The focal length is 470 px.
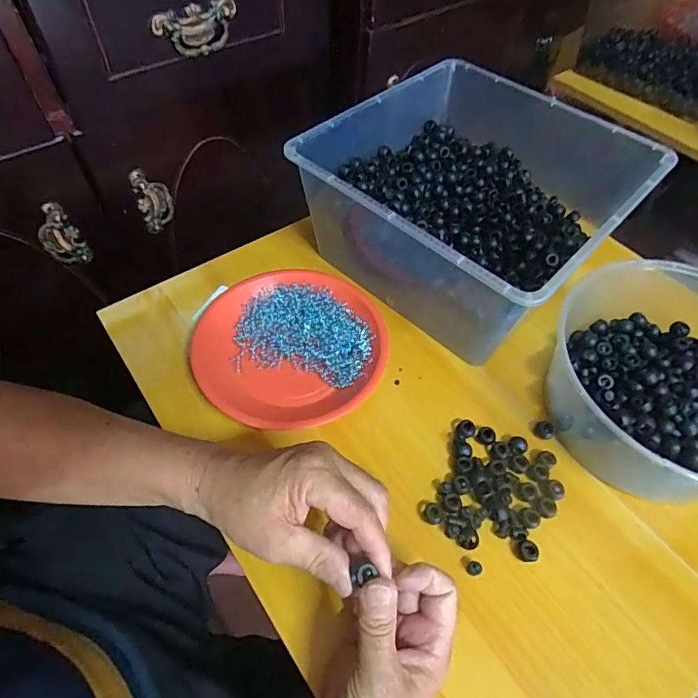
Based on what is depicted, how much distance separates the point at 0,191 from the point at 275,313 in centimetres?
29.5

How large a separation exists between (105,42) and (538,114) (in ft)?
1.56

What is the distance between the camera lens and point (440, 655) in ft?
0.97

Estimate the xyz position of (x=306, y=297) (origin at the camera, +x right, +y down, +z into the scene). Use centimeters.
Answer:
(-4.7, -5.7, 51.6)

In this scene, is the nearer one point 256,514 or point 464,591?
point 256,514

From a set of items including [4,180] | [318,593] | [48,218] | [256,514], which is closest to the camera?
[256,514]

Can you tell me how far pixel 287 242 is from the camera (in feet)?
1.94

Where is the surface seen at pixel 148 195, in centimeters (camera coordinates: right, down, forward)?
(-24.6, -18.8, 56.9)

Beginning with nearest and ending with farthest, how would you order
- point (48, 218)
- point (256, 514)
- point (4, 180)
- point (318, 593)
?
point (256, 514)
point (318, 593)
point (4, 180)
point (48, 218)

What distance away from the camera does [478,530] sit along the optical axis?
1.291ft

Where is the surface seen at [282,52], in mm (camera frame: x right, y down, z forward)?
(-76, -341, 537)

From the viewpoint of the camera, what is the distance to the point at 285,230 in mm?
606

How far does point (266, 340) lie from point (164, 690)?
0.31 metres

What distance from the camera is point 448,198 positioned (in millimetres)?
583

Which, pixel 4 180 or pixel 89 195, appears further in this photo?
pixel 89 195

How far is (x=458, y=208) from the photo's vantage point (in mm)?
581

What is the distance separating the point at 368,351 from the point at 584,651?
11.94 inches

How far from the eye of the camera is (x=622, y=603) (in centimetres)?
36.6

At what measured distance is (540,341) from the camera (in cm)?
52.4

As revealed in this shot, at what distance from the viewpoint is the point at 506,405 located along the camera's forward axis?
0.47m

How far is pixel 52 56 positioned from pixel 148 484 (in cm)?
40.3

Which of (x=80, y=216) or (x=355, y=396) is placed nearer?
(x=355, y=396)

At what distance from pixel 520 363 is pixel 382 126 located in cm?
32.4
